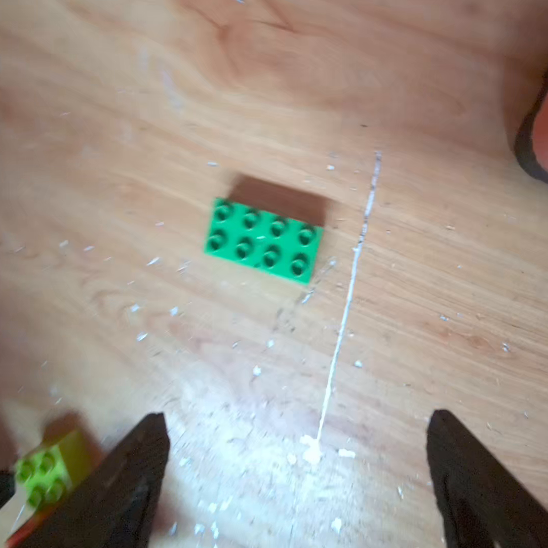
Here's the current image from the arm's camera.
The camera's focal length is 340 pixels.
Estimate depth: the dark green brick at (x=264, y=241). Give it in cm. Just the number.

19.1

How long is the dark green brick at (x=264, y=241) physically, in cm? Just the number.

6.3

